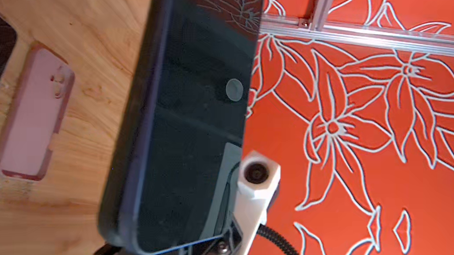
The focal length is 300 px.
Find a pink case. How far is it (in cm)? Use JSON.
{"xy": [36, 114], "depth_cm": 36.9}
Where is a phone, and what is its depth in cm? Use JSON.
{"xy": [169, 197], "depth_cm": 12.2}
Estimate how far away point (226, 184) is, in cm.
15.6
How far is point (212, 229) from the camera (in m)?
0.149
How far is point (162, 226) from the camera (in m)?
0.119
